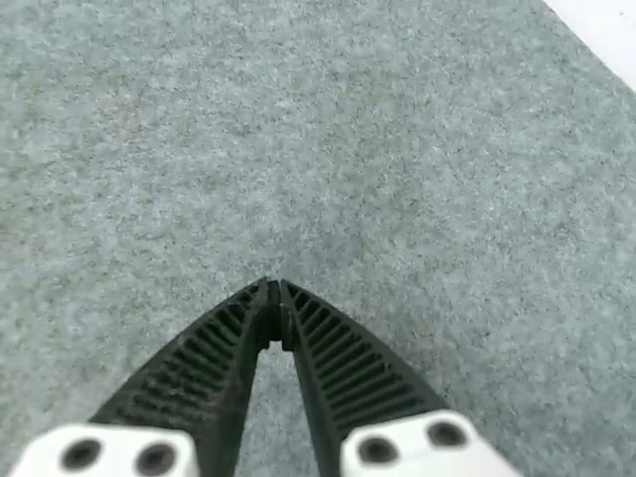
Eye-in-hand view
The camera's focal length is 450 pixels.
<question>Pixel (x=542, y=226) and pixel (x=596, y=111): distance in cm?</question>
<answer>About 8.1 cm apart.</answer>
<question>please estimate depth for pixel (x=592, y=280)
I need it in cm.</question>
<answer>Its depth is about 20.6 cm.</answer>
<question>Could you work out the distance between pixel (x=592, y=280) and pixel (x=628, y=230) in cm?</question>
<answer>Best guess: 3.6 cm.</answer>
<question>depth from camera for pixel (x=542, y=226)
I need it in cm.</question>
<answer>Estimated at 21.3 cm.</answer>
